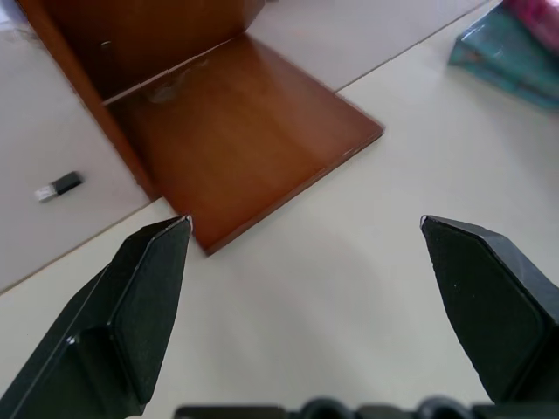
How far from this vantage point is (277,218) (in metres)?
0.258

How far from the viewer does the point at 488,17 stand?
1.002ft

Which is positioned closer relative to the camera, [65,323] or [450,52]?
[65,323]

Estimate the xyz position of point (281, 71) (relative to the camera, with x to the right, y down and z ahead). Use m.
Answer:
(0.002, -0.135, 0.331)

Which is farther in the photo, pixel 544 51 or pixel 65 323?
pixel 544 51

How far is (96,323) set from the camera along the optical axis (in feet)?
0.191

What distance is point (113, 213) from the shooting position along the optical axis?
0.276 meters

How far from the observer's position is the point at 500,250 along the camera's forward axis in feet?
0.240

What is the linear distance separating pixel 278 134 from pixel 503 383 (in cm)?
24.8

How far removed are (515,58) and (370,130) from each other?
136 millimetres

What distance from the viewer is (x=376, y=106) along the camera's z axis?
305 millimetres

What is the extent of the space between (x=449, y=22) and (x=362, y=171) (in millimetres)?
217

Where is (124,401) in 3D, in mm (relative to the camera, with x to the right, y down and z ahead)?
(-31, 38, 67)

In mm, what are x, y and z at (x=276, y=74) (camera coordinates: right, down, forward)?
(-3, -131, 330)

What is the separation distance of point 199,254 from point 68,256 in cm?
10.5

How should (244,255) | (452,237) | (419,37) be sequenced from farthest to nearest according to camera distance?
1. (419,37)
2. (244,255)
3. (452,237)

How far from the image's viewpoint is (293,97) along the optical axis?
311mm

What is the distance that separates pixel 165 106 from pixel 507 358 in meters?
0.316

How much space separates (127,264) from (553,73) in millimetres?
341

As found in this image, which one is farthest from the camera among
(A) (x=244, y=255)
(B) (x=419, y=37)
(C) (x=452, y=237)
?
(B) (x=419, y=37)

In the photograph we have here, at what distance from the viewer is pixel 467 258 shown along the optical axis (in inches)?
3.16

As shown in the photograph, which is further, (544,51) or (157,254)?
(544,51)

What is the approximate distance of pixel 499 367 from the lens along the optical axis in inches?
2.71
